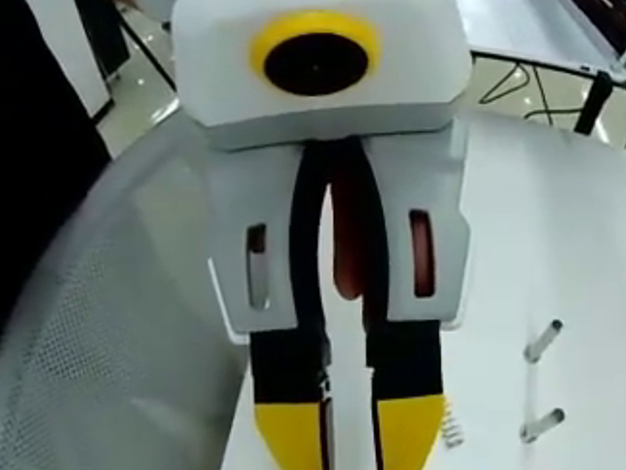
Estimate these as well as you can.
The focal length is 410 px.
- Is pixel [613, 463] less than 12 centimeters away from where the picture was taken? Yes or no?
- no
